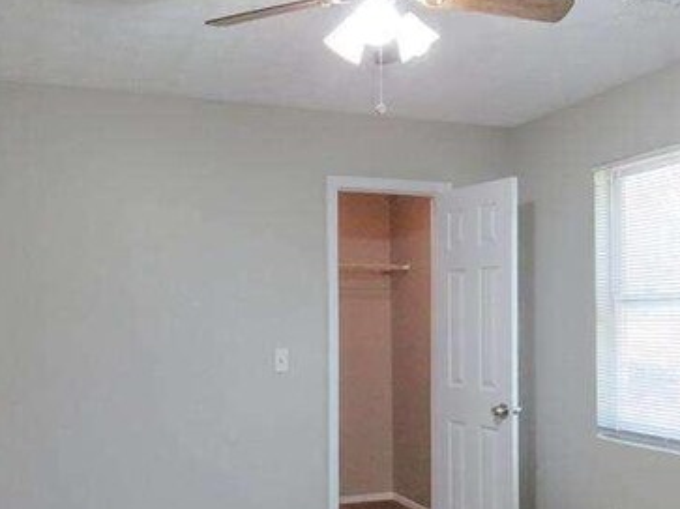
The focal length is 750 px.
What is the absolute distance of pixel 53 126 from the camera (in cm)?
346

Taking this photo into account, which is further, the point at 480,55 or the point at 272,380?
the point at 272,380

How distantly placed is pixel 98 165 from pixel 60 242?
40 centimetres

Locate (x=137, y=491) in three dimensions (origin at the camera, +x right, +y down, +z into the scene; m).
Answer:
(-0.95, 1.12, 3.46)

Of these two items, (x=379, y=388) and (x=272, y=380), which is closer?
(x=272, y=380)

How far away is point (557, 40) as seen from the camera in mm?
3004

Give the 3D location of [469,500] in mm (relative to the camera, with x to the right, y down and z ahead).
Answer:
(666, 1272, 3823)

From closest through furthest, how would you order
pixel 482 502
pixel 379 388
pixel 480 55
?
pixel 480 55 < pixel 482 502 < pixel 379 388

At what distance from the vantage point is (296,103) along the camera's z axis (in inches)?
151

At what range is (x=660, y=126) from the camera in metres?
3.36

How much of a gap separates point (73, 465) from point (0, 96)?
170 cm

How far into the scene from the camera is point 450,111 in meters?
4.02

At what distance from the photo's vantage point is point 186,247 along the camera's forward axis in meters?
3.64

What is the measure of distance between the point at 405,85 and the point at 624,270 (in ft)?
4.47

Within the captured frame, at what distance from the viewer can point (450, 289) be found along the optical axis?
159 inches

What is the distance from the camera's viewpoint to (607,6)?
8.82 ft

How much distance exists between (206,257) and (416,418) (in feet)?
7.38

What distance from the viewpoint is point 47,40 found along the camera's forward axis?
2923mm

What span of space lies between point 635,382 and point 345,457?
2.52 m

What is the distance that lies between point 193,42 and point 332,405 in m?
1.91

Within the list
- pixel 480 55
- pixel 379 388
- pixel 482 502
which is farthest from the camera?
pixel 379 388

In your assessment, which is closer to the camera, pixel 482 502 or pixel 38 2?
pixel 38 2

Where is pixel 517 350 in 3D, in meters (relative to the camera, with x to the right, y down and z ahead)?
(0.91, 0.50, 3.84)
